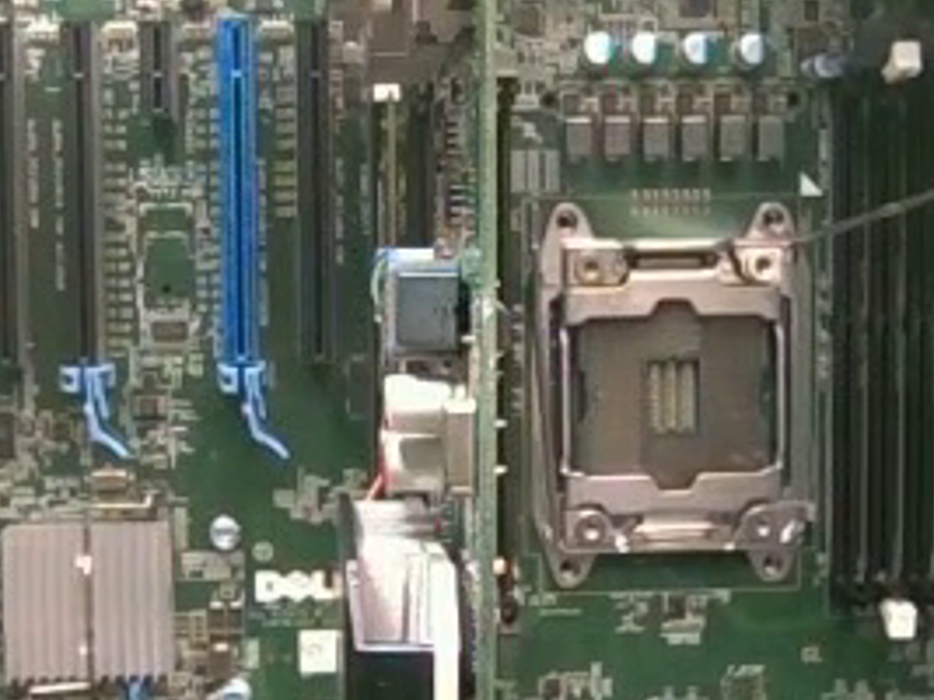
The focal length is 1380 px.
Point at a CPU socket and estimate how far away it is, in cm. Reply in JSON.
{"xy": [673, 432], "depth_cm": 37.1}
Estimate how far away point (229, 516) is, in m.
0.37
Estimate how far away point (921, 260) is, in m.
0.37
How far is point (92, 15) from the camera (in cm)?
36.5
